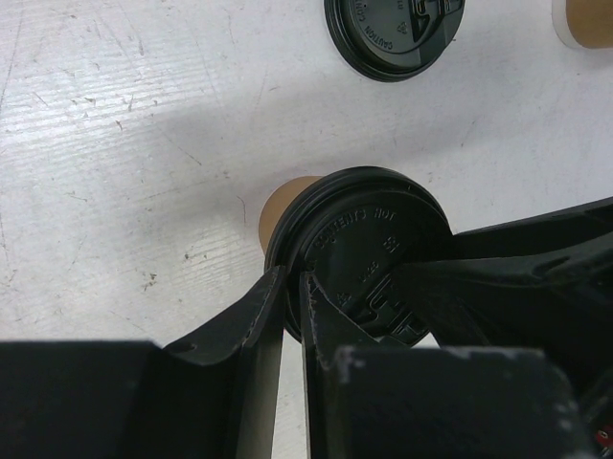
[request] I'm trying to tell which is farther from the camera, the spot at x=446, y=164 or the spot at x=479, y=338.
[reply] It would be the spot at x=446, y=164.
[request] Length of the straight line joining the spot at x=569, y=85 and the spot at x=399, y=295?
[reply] About 26 centimeters, straight-line.
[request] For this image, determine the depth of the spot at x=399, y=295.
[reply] It's 17 centimeters away.
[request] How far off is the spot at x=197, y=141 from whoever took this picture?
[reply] The spot at x=197, y=141 sits about 22 centimeters away.
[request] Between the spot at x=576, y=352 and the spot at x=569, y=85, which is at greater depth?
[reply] The farther one is the spot at x=569, y=85.
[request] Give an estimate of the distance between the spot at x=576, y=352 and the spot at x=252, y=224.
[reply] Best guess: 18 centimeters.
